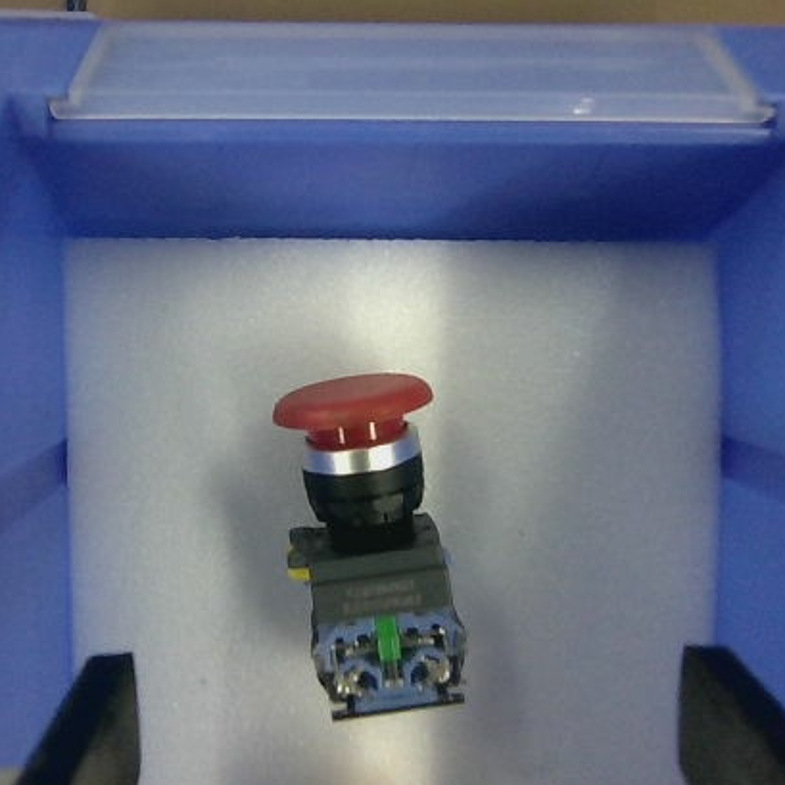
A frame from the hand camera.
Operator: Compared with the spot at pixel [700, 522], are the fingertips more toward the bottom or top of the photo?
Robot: The fingertips are closer to the bottom edge than the spot at pixel [700, 522].
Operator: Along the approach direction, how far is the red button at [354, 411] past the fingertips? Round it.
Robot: Looks like 0.05 metres.
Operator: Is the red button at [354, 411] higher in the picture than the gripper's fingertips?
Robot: Yes.
